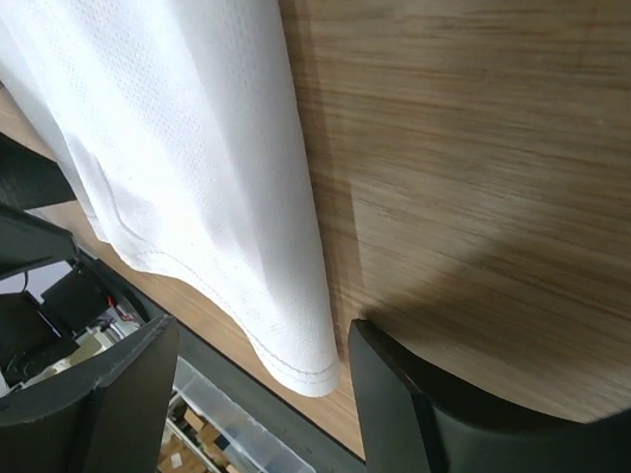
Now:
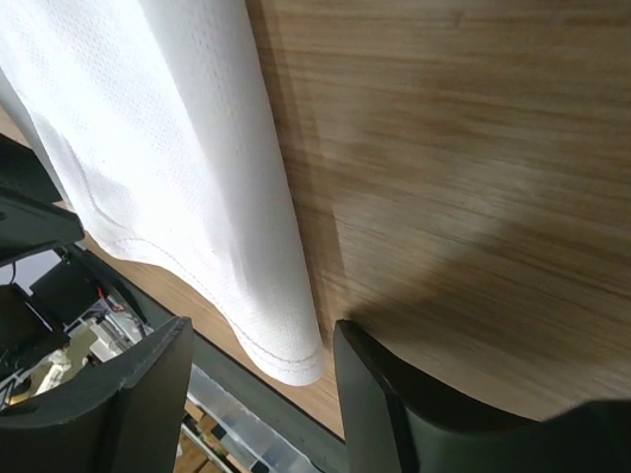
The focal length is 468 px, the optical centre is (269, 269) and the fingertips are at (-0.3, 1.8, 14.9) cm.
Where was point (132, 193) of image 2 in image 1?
[156, 208]
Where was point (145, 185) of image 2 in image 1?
[173, 203]
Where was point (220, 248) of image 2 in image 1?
[241, 262]
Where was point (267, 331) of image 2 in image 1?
[286, 343]
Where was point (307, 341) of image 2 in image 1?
[324, 354]
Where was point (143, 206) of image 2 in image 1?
[165, 220]
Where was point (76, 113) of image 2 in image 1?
[110, 135]
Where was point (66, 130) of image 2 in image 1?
[95, 147]
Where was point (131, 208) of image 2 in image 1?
[154, 222]
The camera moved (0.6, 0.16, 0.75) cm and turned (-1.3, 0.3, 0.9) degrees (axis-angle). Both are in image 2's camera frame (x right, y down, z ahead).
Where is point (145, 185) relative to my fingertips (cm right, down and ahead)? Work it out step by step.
In image 1: (173, 203)
Lens distortion: small
Corrected for the turn = (173, 203) rotated by (1.3, -0.3, -0.9) degrees = (169, 194)
Shift in x = 169 − 145 = 24 px
Pixels from centre = 169 − 269 = -100 px
Depth = (focal length × move right − pixels from centre × move ahead) / shift = (468 × 0.6 − (-100) × 0.75) / 24 = (280.8 − (-75)) / 24 = 355.8 / 24 = 14.8 cm
Right of the camera = (x − centre x) × depth / focal length = (145 − 269) × 14.8 / 468 = -3.9 cm
Down from the camera = (y − centre y) × depth / focal length = (185 − 269) × 14.8 / 468 = -2.7 cm
Offset = (right, down, depth) − fingertips = (-3.9, -2.7, 14.8) − (-0.3, 1.8, 14.9) = (-3.6, -4.5, -0.1) cm
Between the fingers? no
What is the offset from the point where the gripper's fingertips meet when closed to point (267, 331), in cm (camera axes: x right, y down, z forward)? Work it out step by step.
In image 1: (286, 343)
Lens distortion: small
Corrected for the turn = (286, 343) rotated by (1.3, -0.3, -0.9) degrees = (285, 332)
Shift in x = 285 − 267 = 18 px
Pixels from centre = 285 − 269 = 16 px
Depth = (focal length × move right − pixels from centre × move ahead) / shift = (468 × 0.6 − 16 × 0.75) / 18 = (280.8 − 12) / 18 = 268.8 / 18 = 14.9 cm
Right of the camera = (x − centre x) × depth / focal length = (267 − 269) × 14.9 / 468 = -0.1 cm
Down from the camera = (y − centre y) × depth / focal length = (331 − 269) × 14.9 / 468 = 2.0 cm
Offset = (right, down, depth) − fingertips = (-0.1, 2.0, 14.9) − (-0.3, 1.8, 14.9) = (0.2, 0.2, 0.0) cm
Between the fingers? yes
